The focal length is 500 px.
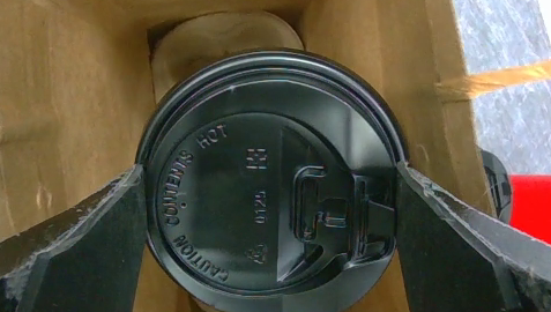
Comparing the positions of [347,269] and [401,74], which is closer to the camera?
[347,269]

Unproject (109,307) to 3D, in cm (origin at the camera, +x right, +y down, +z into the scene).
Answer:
(-3.6, 3.3, 11.2)

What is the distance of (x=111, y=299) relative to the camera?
0.113 m

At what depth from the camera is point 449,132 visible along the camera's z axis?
150 millimetres

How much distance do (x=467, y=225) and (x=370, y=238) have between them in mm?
52

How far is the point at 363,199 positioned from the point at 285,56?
4.7cm

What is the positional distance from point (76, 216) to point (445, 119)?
0.107 m

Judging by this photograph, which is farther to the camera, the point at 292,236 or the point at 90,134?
the point at 90,134

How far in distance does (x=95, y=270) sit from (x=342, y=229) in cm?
7.2

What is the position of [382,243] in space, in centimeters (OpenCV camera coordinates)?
(3.2, 2.5, 14.9)

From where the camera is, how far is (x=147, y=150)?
14.8 cm

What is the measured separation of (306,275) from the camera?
0.153 meters

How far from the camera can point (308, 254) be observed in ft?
0.496

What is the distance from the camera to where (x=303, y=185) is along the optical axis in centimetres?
14.5

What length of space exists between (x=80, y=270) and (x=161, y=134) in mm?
57

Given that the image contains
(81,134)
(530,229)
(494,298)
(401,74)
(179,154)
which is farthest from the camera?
(530,229)

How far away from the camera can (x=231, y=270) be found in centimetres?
15.3

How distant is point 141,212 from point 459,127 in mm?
95

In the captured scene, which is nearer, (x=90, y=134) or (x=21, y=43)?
(x=21, y=43)

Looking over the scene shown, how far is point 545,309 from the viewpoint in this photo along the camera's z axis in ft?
0.217

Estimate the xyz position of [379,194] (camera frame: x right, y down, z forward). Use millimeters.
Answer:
(30, 11, 146)

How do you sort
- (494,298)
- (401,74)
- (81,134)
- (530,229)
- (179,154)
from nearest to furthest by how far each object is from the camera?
(494,298)
(179,154)
(401,74)
(81,134)
(530,229)

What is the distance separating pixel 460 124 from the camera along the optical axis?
149 mm
